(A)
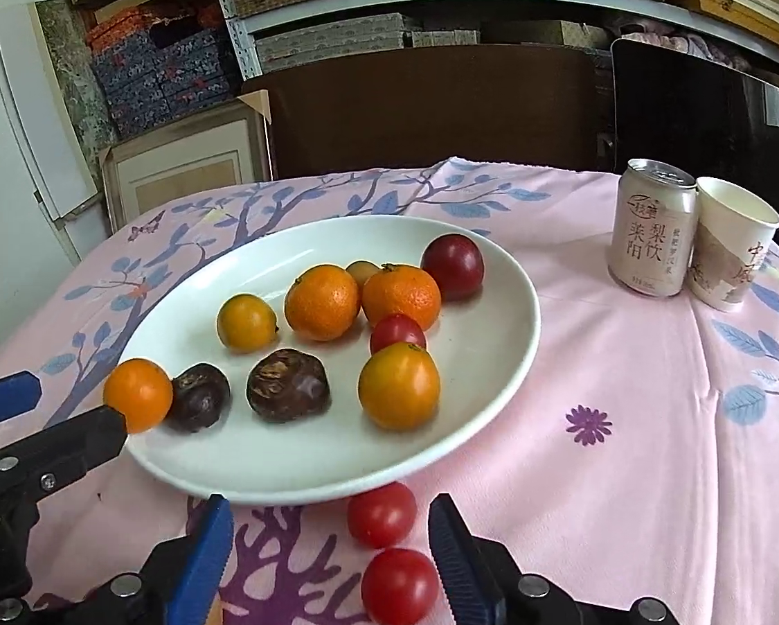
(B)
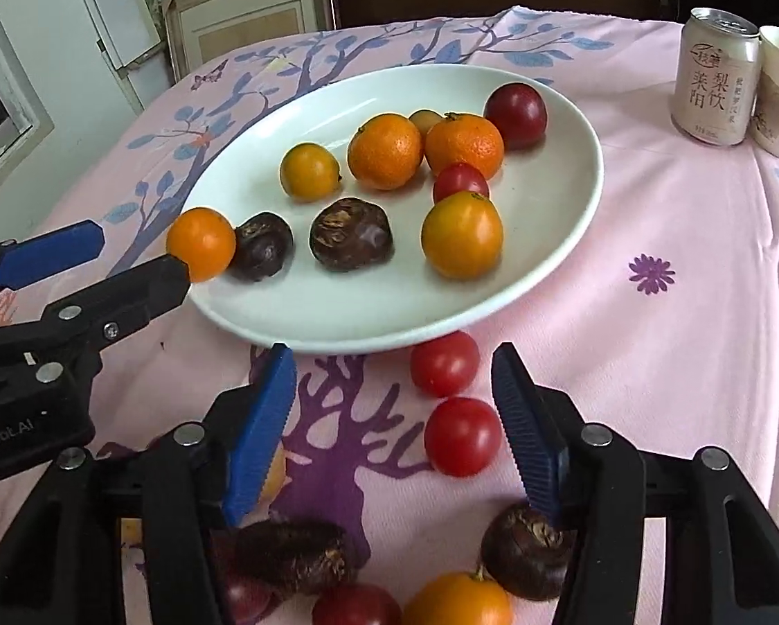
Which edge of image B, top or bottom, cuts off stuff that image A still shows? top
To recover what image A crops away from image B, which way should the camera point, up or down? down
